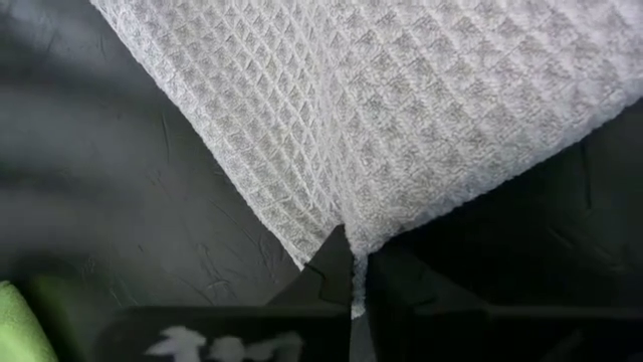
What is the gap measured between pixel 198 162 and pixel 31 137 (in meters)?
0.167

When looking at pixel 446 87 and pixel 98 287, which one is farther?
pixel 98 287

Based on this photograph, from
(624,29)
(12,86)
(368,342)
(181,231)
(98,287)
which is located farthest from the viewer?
(12,86)

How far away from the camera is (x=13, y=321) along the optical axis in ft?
0.715

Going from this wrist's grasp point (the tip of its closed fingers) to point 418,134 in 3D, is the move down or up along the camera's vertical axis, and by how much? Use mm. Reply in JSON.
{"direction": "up", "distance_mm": 31}

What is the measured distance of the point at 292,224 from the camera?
0.112m

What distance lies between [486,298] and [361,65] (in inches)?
2.95

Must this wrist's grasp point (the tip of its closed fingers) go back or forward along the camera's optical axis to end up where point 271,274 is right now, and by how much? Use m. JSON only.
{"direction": "forward", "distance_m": 0.021}

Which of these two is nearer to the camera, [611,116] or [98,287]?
[611,116]

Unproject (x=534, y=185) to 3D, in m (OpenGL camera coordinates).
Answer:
(0.057, -0.001, -0.087)

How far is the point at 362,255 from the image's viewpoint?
3.43 inches

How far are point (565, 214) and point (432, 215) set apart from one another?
0.113 ft

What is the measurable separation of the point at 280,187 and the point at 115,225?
4.89 inches

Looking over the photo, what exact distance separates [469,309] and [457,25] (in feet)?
0.228

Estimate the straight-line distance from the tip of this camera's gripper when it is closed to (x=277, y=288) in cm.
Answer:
4.2

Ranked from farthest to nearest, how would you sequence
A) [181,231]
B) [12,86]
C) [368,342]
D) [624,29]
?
[12,86] → [181,231] → [368,342] → [624,29]

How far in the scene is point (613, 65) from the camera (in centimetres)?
7.0

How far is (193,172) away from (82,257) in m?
0.115

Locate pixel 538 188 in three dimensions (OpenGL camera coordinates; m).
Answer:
(0.058, -0.002, -0.087)

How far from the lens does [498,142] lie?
0.078 m

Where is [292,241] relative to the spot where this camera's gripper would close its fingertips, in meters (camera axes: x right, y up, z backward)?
(-0.021, -0.002, -0.003)

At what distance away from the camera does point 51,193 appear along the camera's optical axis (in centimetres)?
21.4

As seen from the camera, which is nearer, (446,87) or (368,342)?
(446,87)

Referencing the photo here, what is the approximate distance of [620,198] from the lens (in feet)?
0.257

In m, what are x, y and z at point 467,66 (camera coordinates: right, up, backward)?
(0.035, 0.028, -0.079)

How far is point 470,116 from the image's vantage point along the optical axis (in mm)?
79

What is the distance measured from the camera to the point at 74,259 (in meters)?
0.204
